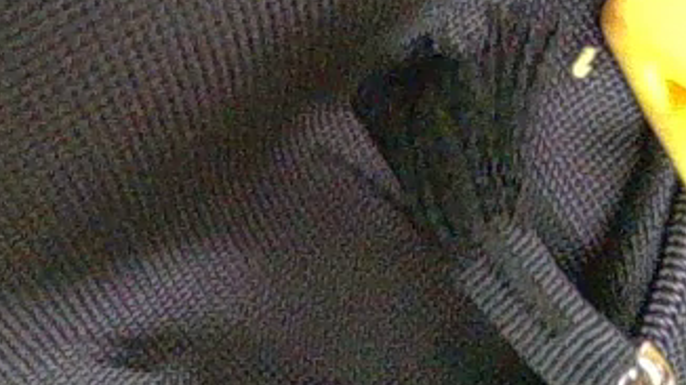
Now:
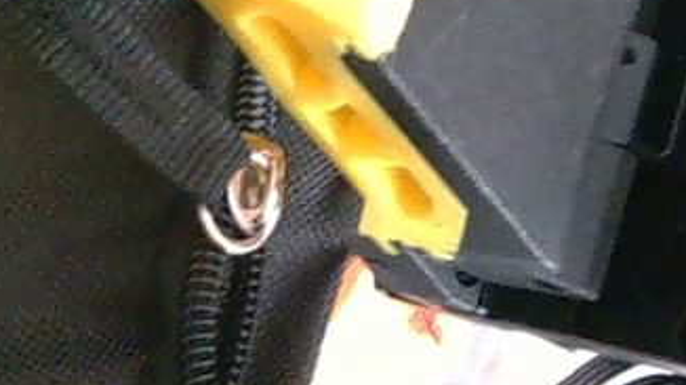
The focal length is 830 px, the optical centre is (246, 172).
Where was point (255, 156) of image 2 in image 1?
moved
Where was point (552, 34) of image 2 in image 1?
out of view
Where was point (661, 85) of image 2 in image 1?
out of view
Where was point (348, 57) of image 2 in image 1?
moved
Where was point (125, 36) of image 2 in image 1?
moved
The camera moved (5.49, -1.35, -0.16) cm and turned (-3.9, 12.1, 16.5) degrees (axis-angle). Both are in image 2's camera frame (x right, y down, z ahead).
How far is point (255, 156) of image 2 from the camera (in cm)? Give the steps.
Match in image 1: it moved, so can't triangulate
Depth ≈ 9.8 cm
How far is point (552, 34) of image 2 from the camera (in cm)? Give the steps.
Match in image 1: out of view, so can't triangulate
Depth ≈ 9.4 cm
